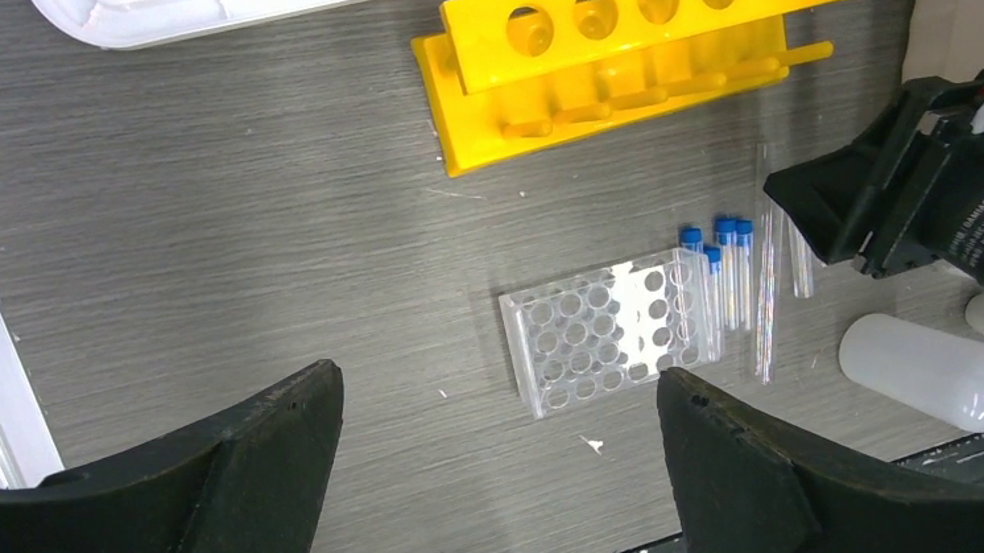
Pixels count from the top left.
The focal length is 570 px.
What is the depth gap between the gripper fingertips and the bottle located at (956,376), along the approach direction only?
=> 11.4 centimeters
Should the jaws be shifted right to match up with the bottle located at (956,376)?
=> Yes
